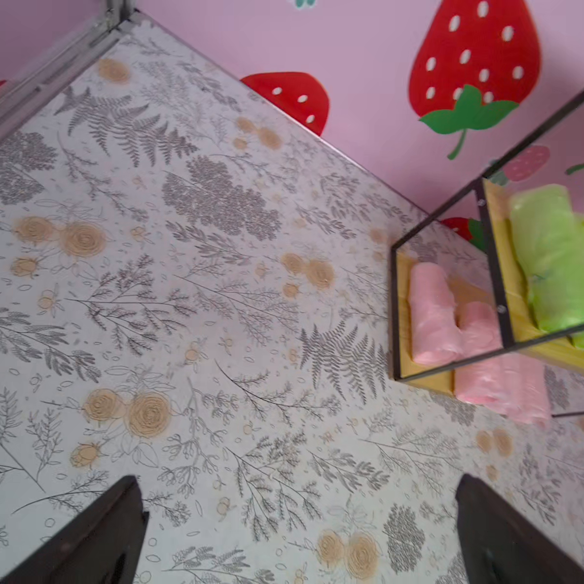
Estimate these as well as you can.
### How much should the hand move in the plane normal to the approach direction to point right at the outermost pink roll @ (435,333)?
17.0 cm right; 13.8 cm down

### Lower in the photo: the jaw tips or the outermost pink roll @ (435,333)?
the jaw tips

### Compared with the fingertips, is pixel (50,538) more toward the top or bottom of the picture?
bottom

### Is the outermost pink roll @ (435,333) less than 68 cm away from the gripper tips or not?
yes

